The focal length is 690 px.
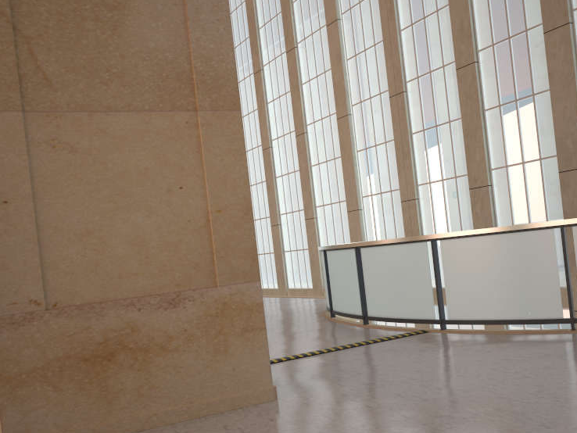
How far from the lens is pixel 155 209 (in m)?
7.87

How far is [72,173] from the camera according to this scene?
748 centimetres

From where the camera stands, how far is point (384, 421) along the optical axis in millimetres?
6690

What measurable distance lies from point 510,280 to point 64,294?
7.26m

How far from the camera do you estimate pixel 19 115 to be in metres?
7.28

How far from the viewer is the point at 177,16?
8.22m

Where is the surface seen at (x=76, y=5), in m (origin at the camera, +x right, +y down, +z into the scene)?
(-2.29, -2.28, 7.68)

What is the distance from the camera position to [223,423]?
740 centimetres

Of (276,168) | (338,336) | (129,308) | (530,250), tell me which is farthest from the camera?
(276,168)

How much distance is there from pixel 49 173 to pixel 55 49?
133 centimetres

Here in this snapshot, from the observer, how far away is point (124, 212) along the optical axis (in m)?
7.70

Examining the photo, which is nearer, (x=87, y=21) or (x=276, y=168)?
(x=87, y=21)

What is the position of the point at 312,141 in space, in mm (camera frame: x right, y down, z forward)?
(973, -3048, 28257)

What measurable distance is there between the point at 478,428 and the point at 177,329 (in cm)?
350

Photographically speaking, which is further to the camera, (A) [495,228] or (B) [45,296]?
(A) [495,228]

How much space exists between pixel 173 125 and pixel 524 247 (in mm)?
6208

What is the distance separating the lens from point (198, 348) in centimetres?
790

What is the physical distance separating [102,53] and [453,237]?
6.89 metres

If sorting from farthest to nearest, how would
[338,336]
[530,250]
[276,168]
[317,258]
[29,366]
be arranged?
1. [276,168]
2. [317,258]
3. [338,336]
4. [530,250]
5. [29,366]

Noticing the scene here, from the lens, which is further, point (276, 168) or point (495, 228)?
point (276, 168)

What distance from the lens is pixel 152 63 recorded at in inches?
316

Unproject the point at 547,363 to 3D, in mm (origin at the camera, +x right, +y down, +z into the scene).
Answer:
(3249, 1845, 8504)

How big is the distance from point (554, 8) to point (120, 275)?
45.6 feet
